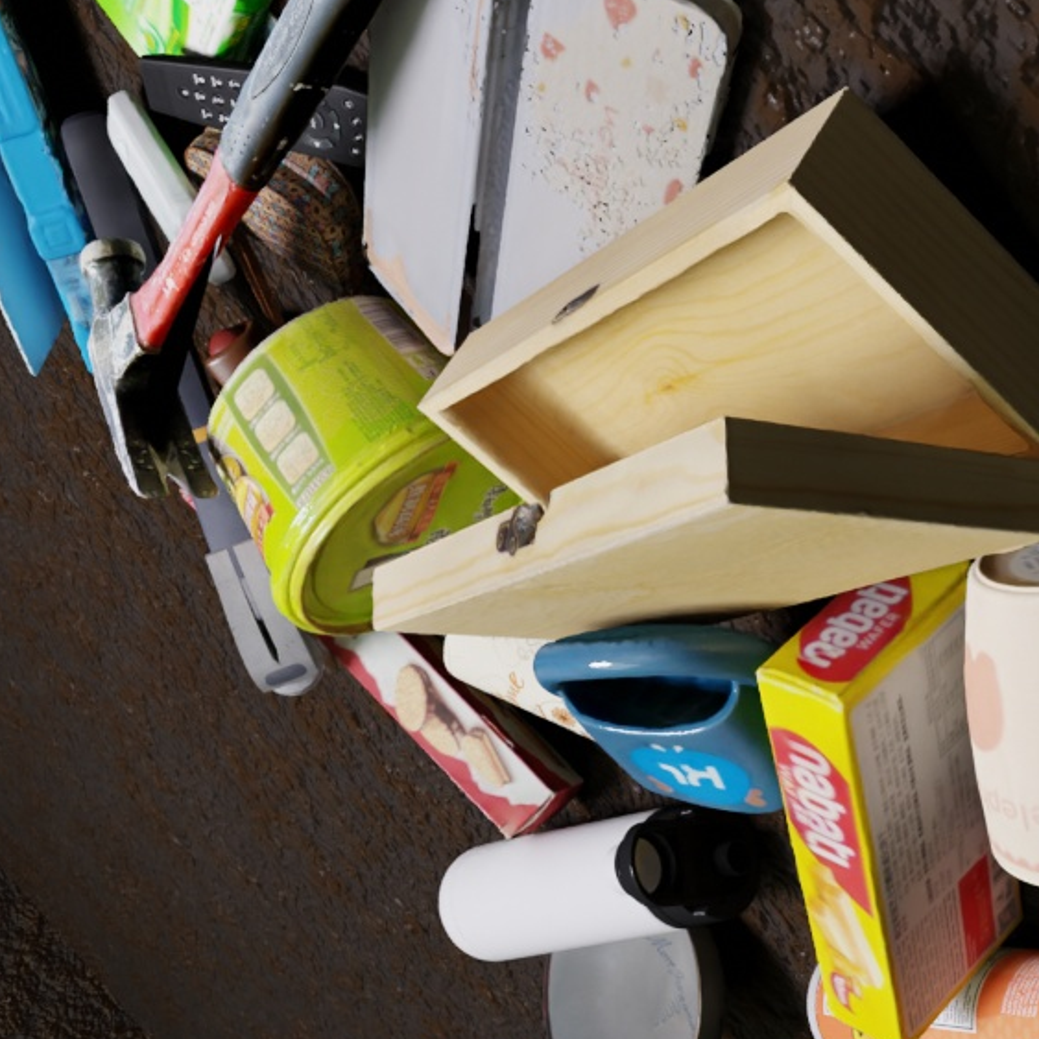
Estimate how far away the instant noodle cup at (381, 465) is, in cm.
77.1
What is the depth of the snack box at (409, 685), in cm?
95.8
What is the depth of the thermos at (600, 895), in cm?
91.5
